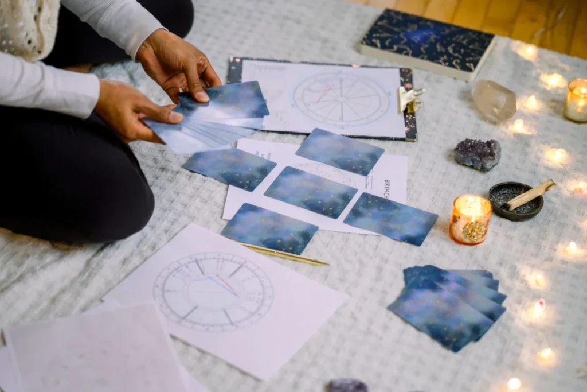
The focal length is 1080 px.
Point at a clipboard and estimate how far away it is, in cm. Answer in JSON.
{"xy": [345, 82], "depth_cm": 180.9}
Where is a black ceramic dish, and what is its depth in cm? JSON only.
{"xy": [509, 194], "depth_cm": 161.6}
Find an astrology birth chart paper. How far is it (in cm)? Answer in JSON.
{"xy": [230, 299], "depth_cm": 145.1}
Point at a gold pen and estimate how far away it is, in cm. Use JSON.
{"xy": [284, 255], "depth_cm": 151.4}
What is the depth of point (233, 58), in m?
1.85
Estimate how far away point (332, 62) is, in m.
1.86
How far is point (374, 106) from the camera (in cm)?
176.3
